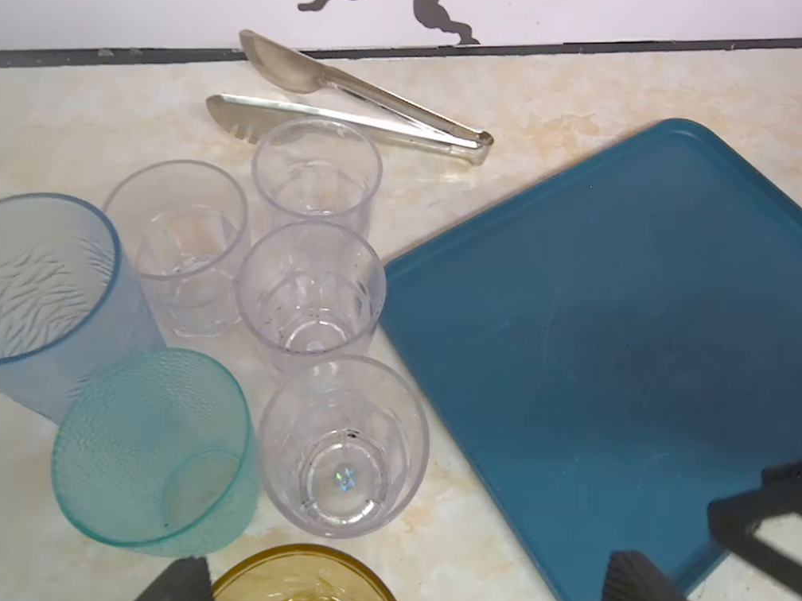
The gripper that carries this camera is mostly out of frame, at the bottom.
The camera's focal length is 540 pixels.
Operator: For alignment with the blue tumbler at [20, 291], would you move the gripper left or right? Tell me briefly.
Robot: My answer: left.
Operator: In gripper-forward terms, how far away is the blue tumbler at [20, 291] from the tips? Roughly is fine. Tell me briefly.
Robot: Around 19 cm forward.
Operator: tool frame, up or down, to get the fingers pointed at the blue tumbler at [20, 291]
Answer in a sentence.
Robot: It's down.
